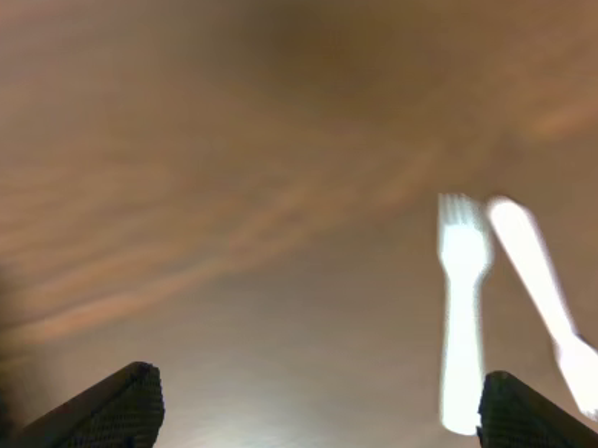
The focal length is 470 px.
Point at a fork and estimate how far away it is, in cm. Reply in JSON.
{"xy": [467, 255], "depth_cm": 32.5}
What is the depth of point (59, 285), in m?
0.321
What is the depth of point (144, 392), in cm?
9.6
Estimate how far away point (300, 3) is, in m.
0.337
